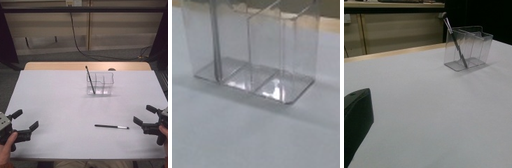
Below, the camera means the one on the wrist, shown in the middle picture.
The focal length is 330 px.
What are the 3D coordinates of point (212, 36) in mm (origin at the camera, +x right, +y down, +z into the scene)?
(-45, -47, 331)

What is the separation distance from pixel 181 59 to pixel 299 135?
0.205 metres

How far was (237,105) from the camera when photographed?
12.74 inches

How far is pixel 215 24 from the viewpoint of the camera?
321mm

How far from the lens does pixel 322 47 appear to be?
0.420 meters

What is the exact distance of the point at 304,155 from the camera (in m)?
0.261

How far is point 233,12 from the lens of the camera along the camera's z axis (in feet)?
0.991

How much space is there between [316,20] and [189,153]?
0.165 m

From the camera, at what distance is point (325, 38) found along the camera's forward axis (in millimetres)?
442

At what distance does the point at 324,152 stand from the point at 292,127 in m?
0.038

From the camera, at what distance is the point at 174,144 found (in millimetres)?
275

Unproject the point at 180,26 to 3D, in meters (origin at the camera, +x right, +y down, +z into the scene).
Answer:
(-0.122, -0.092, 0.522)

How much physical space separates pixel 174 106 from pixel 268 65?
0.103m

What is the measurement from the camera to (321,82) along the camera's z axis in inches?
13.87

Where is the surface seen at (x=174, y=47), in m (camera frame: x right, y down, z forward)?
(-0.114, -0.051, 0.451)

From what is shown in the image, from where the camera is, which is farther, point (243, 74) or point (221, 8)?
point (243, 74)

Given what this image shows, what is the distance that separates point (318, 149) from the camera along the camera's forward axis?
0.266m

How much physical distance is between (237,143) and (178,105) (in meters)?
0.087
